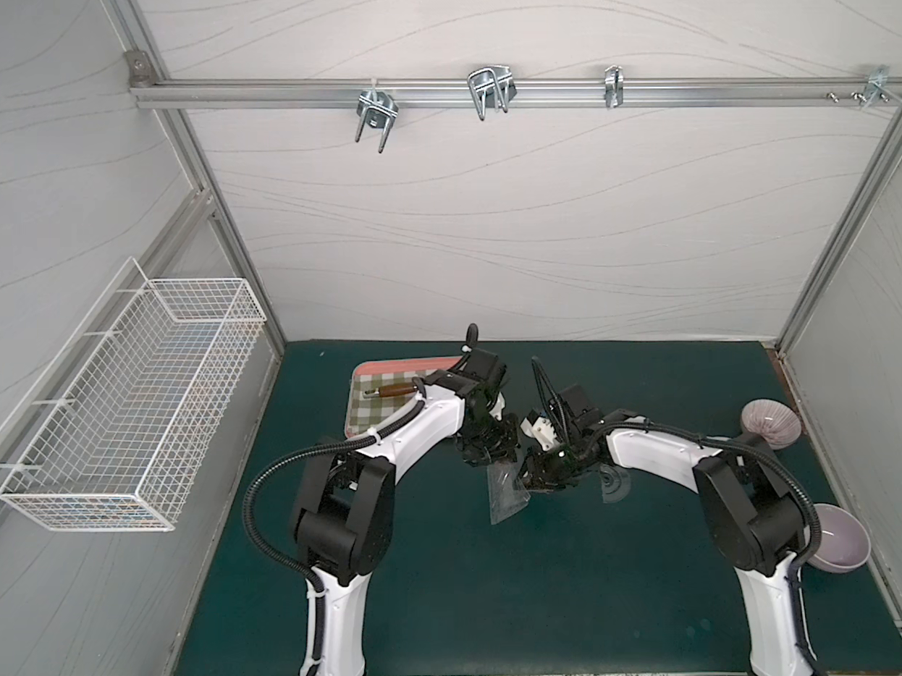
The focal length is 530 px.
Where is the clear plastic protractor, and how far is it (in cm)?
(615, 483), 101.2 cm
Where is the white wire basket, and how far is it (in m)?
(114, 429), 0.693 m
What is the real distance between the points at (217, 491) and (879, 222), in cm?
133.4
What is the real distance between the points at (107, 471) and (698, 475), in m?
0.706
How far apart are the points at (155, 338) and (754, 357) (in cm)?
118.5
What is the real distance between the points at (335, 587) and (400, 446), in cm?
16.2
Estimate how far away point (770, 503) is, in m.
0.576
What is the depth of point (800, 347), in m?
1.239
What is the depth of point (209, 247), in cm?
99.5
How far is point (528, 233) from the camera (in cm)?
102.6
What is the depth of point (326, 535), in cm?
54.2
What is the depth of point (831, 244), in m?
1.055
